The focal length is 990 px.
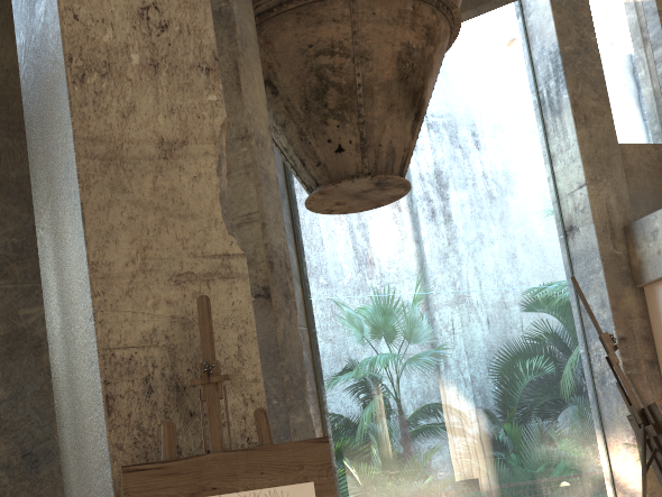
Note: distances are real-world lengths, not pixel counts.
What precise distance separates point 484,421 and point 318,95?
4684 cm

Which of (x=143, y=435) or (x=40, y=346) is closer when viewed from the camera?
(x=143, y=435)

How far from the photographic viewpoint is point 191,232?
12.5 feet

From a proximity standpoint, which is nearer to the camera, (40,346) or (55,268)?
(55,268)

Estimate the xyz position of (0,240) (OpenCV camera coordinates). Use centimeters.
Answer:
(-238, -6, 701)

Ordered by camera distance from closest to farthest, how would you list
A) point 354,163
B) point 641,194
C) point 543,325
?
1. point 354,163
2. point 641,194
3. point 543,325

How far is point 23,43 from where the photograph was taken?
4.72 m

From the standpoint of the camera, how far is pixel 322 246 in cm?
5203

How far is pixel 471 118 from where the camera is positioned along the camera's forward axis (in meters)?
56.4

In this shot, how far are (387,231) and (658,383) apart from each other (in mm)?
41650

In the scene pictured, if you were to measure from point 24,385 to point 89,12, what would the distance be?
147 inches

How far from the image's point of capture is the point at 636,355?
1117 cm

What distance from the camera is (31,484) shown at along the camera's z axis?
687 centimetres

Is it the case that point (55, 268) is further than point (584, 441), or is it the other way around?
point (584, 441)

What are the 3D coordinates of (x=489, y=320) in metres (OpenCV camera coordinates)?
(8.57, 3.94, 54.25)

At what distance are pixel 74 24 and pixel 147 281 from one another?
1047 mm

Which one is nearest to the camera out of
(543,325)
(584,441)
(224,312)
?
(224,312)

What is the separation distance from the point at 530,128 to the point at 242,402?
56.0 m

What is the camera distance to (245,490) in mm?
3095

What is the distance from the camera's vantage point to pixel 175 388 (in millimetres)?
3580

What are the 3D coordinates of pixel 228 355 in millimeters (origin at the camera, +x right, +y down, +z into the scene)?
(-388, 403, 3706)

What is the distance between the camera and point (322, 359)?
5037 centimetres

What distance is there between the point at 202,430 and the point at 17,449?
4110 millimetres
